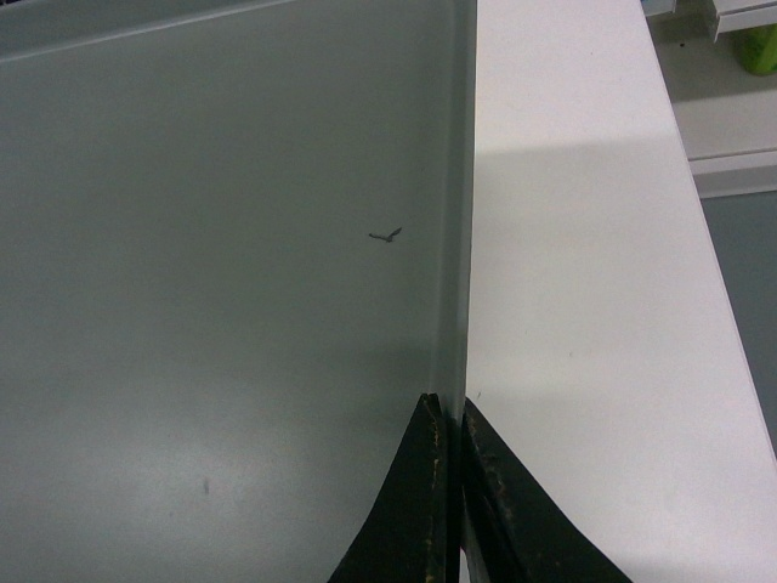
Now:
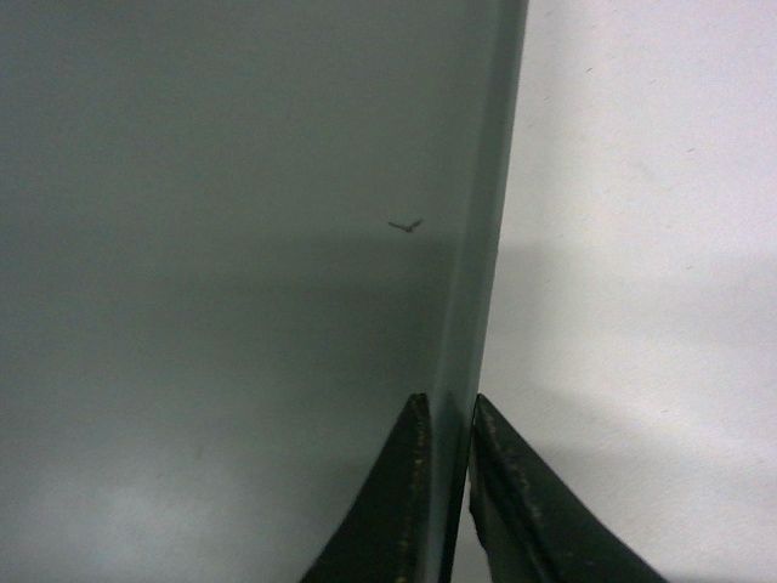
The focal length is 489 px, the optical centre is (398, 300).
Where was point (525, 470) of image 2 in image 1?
on the gripper
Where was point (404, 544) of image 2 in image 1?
on the gripper
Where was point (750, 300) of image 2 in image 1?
[505, 161]
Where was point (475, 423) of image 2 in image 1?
on the gripper
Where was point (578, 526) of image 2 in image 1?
on the gripper
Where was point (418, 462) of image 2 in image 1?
on the gripper
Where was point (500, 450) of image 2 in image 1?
on the gripper
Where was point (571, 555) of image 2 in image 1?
on the gripper
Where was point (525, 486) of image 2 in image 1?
on the gripper
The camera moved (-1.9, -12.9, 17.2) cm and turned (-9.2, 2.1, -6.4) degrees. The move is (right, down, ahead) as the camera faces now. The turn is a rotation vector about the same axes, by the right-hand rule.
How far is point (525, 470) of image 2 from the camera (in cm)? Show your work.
In image 1: it moves with the camera, so can't triangulate
Estimated depth ≈ 7.7 cm
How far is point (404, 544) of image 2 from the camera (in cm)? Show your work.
In image 1: it moves with the camera, so can't triangulate
Estimated depth ≈ 6.4 cm
